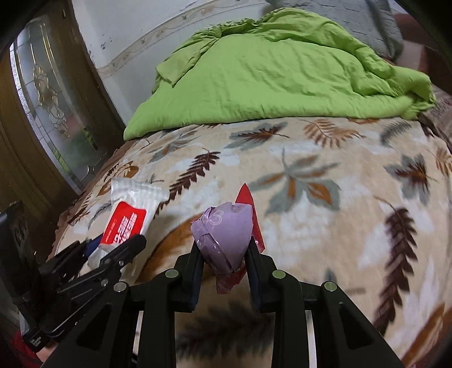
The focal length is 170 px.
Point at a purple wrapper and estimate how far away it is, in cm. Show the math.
Position in the image: (222, 233)
Opposite edges: (192, 234), (249, 240)
Size in pixels = sqrt((249 - 192)^2 + (240 - 234)^2) = 57 px
Real size ≈ 3.7 cm
Distance from the camera = focal length * real size / size in pixels = 170 * 3.7 / 57 = 11.0 cm
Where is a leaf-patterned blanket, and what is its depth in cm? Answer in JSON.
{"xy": [352, 202], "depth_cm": 18.7}
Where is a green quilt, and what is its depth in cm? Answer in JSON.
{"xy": [292, 61], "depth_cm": 41.2}
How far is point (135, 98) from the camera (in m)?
0.95
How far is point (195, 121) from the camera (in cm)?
52.8
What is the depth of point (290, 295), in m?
0.06
